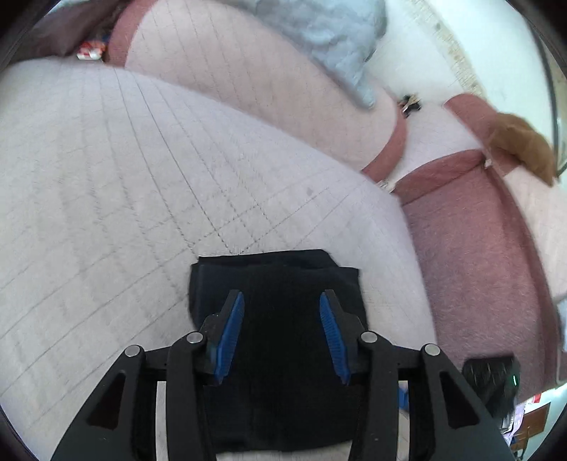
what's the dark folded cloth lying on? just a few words on the pale sofa seat
Which is nearest the camera out of the spot at 302,298 and the spot at 204,383? The spot at 204,383
What depth does the camera see the spot at 162,328 at? 14.1 cm
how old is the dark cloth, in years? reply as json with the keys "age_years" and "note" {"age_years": null, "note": "can't tell the cloth's age from a photo"}
How much distance separates the camera from the pale quilted sofa seat near 142,184? 18.1 cm
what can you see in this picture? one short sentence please there's a dark folded cloth, a pale sofa with reddish-brown parts, a crumpled grey-blue item, a brown item and a black gripper with blue on its fingers.
what depth is the spot at 394,329 at 30.3 cm
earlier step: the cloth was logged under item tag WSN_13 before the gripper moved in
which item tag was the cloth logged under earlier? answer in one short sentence the cloth was logged under item tag WSN_13.
